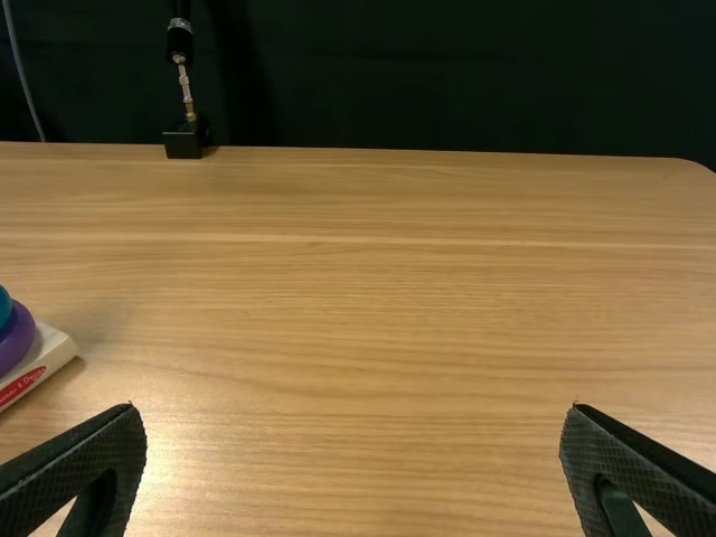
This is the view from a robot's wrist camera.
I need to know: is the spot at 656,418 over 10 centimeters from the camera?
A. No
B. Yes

B

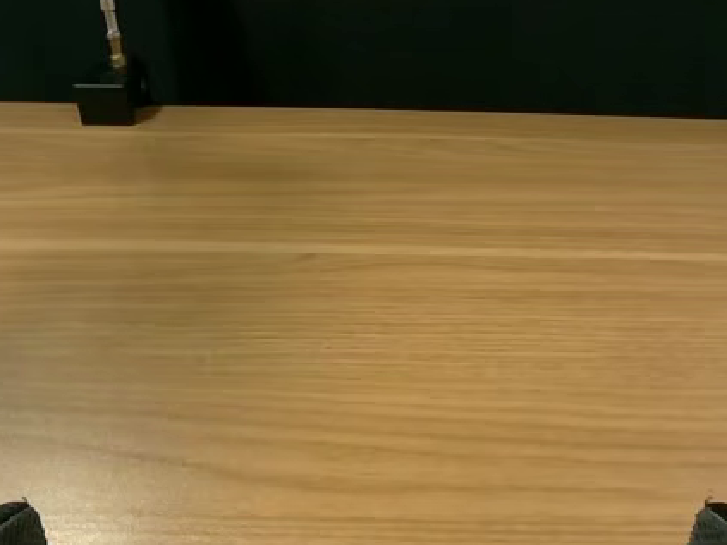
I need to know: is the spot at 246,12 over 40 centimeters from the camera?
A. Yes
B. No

A

